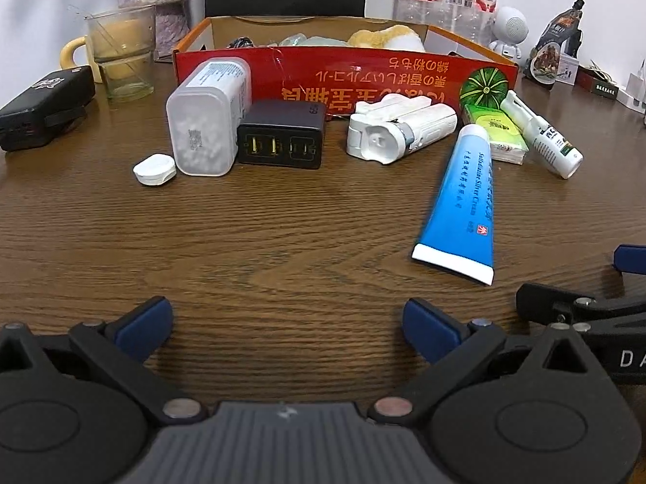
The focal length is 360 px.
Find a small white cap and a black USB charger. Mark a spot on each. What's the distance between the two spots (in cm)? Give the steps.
Small white cap: pixel (154, 170), depth ≈ 23.2 cm
Black USB charger: pixel (283, 132), depth ≈ 24.2 cm
Difference across the image ≈ 9.0 cm
Depth difference = 24.2 − 23.2 = 1.0 cm
Distance = √(difference across the image² + depth difference²) = √(9.0² + 1.0²) = 9.1 cm
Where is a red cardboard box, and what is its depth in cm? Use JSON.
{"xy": [341, 77], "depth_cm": 29.3}
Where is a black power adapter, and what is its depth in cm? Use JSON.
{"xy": [43, 108], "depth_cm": 28.2}
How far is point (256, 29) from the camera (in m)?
0.46
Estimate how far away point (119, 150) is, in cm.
28.2
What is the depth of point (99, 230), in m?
0.20
